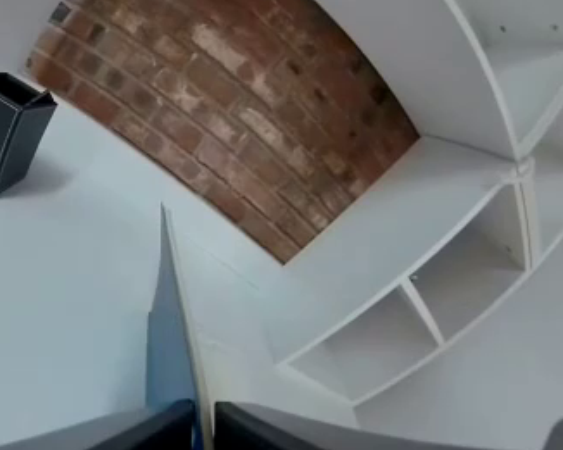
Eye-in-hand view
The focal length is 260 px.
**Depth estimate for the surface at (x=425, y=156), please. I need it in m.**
0.524 m

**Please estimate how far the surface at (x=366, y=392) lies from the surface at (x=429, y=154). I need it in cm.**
52.6 cm

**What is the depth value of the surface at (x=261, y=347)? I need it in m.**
0.436 m

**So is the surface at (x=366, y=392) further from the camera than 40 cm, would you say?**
yes

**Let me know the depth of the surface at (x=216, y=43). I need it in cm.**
47.5 cm

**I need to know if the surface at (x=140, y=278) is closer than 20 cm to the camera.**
no

